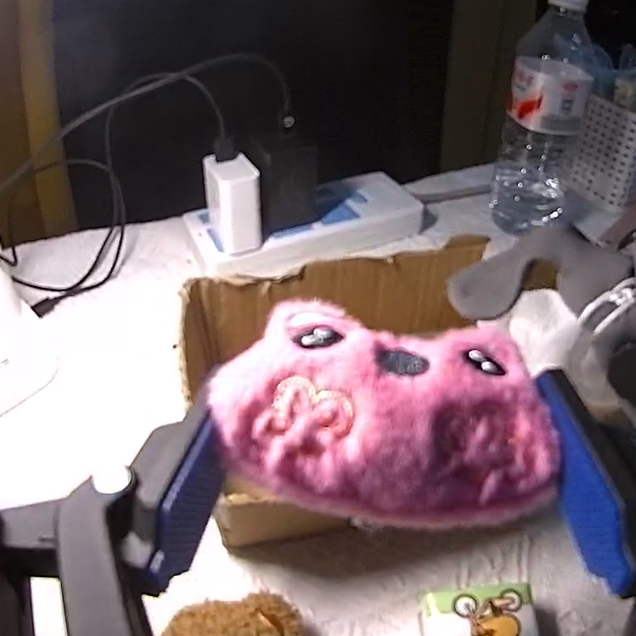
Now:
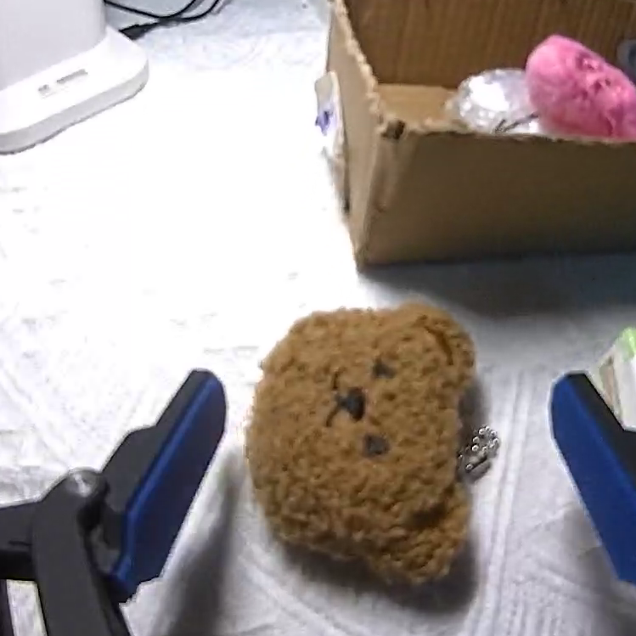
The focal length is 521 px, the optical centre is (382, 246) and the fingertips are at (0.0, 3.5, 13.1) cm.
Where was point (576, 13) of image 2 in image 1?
[413, 274]
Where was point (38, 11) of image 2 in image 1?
out of view
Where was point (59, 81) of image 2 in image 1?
out of view
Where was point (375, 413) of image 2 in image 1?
out of view
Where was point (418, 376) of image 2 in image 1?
out of view
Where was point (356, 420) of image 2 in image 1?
out of view
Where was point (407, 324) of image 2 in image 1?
[247, 614]
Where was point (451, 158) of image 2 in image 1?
[260, 509]
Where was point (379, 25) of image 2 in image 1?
[234, 324]
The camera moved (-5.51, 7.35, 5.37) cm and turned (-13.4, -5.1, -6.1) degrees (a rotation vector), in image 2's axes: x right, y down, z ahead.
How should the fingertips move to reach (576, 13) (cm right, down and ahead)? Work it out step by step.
In image 1: (413, 274)
Lens distortion: too large to triangulate
Depth by eye ~ 24.3 cm
Right of the camera ~ 10.3 cm
Down from the camera ~ -12.4 cm
From the fingertips = (right, down, depth) - fingertips = (10.3, -12.4, 24.3) - (0.0, 3.5, 13.1) = (10.3, -15.9, 11.2) cm
Is that point where the fingertips would close? no
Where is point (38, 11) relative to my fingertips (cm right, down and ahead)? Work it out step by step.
In image 1: out of view, so can't triangulate
Depth by eye ~ 19.9 cm
Right of the camera ~ -17.2 cm
Down from the camera ~ -11.8 cm
From the fingertips = (right, down, depth) - fingertips = (-17.2, -11.8, 19.9) - (0.0, 3.5, 13.1) = (-17.2, -15.3, 6.8) cm
Is that point where the fingertips would close? no
